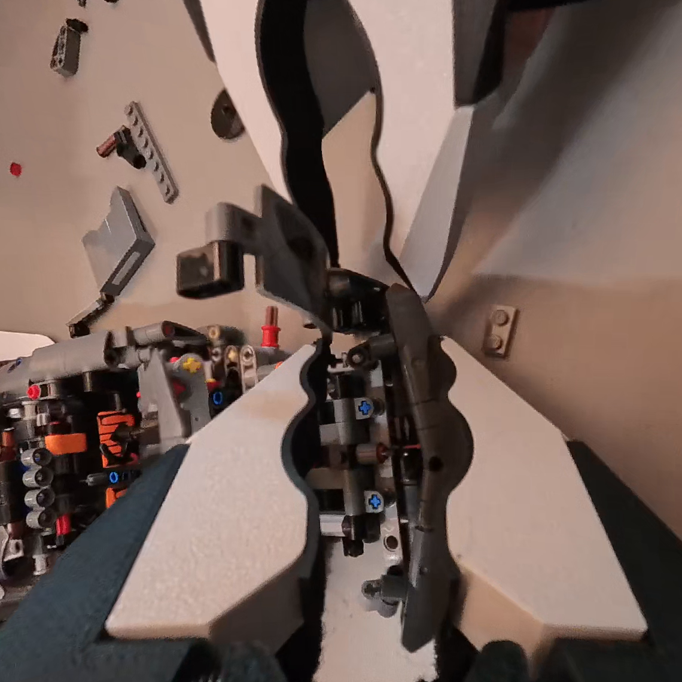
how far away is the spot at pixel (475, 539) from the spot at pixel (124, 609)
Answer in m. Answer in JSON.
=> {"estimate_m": 0.050}
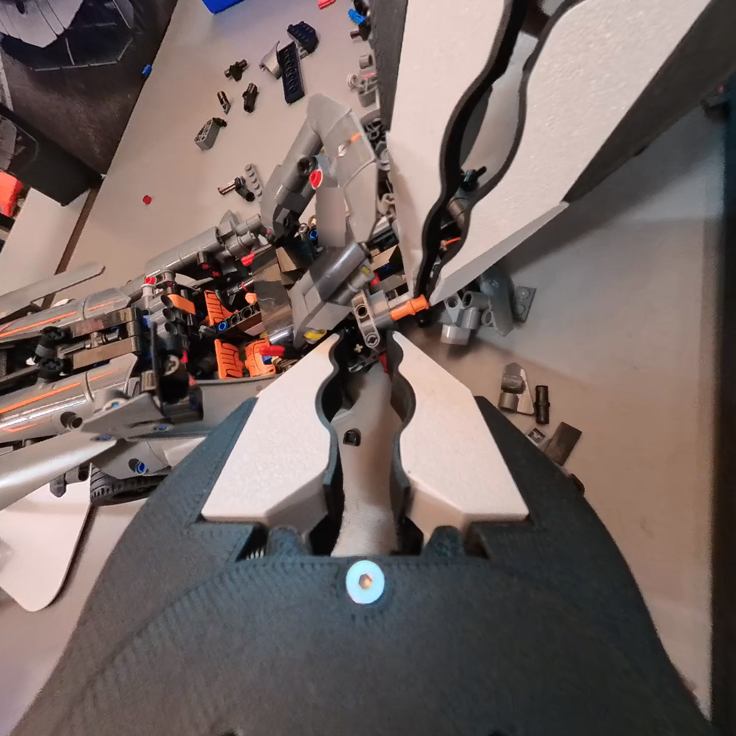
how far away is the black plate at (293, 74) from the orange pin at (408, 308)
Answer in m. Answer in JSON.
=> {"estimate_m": 0.254}
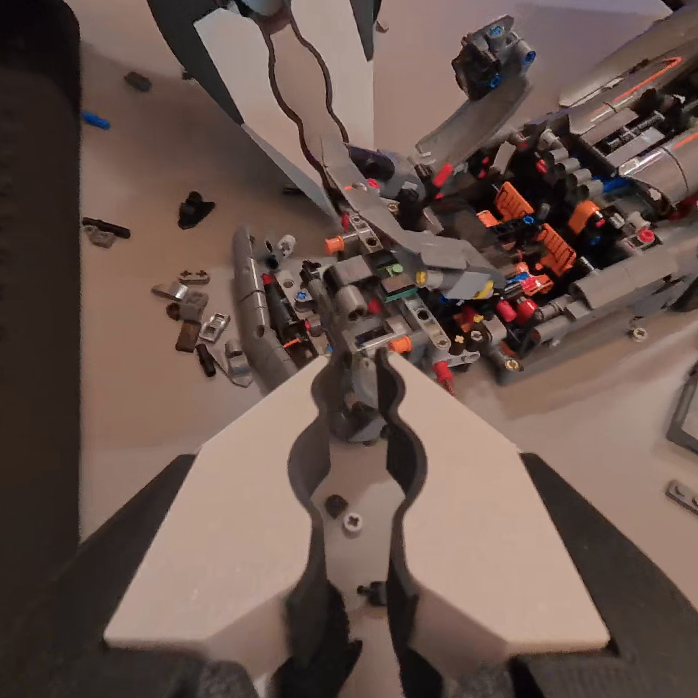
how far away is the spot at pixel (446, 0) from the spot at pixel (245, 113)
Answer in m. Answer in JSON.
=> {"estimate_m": 0.308}
